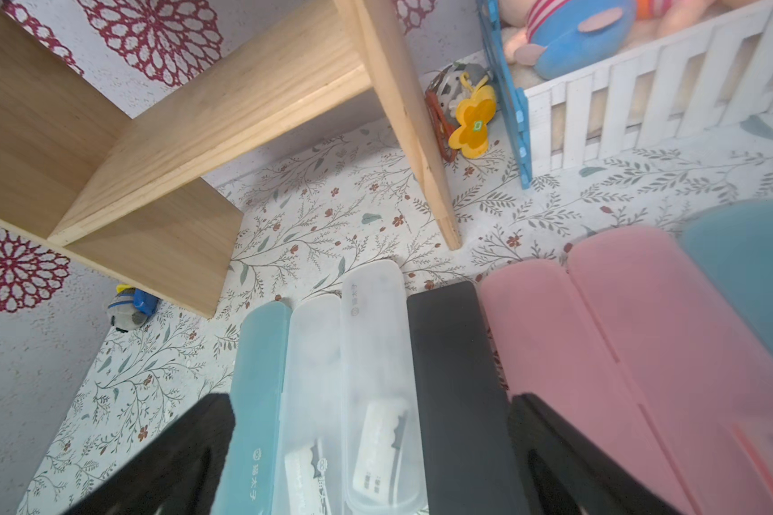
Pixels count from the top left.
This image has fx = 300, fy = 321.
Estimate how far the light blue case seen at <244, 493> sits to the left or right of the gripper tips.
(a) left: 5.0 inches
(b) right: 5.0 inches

a

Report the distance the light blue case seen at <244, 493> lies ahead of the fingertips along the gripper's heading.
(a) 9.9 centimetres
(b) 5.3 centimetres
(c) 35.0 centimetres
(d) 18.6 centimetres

a

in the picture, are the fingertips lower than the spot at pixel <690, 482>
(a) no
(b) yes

a

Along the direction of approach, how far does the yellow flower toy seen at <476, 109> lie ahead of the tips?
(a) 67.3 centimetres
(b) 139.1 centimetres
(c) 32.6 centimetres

c

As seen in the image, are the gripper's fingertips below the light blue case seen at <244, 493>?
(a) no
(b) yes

a

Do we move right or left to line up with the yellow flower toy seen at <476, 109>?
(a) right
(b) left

a

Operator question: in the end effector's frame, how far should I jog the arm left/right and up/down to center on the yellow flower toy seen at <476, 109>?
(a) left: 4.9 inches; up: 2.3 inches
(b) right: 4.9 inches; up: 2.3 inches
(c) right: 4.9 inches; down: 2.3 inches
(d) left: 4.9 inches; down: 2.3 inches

b

